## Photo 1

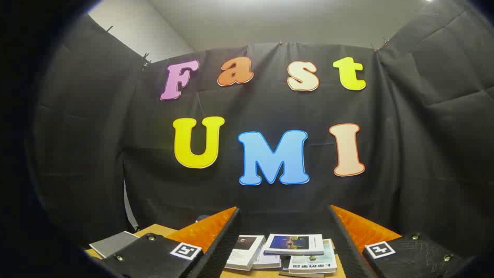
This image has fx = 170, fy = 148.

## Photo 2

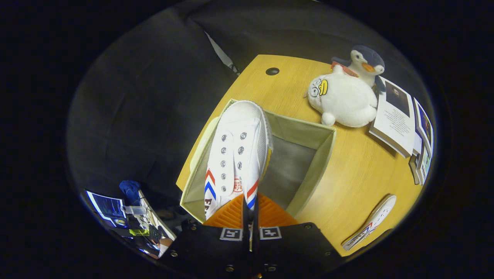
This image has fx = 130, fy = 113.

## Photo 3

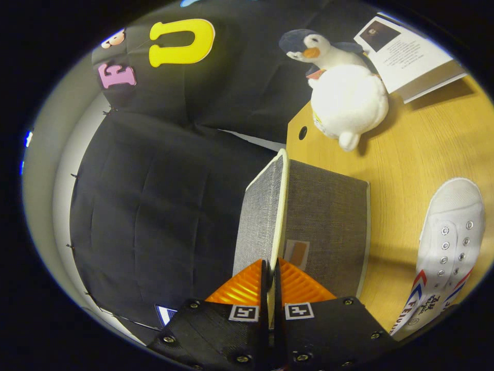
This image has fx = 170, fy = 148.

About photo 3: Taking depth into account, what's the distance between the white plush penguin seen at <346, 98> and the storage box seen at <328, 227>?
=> 22.3 cm
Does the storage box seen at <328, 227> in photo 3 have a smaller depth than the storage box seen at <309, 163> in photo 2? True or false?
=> true
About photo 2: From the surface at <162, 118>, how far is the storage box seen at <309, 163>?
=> 80.5 cm
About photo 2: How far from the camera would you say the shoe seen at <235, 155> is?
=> 13.3 cm
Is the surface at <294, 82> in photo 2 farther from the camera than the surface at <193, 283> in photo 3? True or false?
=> false
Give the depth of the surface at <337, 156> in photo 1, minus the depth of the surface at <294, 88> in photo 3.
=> 20.8 cm
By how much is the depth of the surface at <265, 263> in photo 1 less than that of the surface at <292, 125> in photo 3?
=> 24.5 cm
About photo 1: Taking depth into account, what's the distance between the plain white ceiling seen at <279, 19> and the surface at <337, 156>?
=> 251.3 cm
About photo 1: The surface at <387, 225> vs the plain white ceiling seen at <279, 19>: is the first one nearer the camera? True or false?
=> true
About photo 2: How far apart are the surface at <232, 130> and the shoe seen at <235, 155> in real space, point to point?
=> 3.2 cm
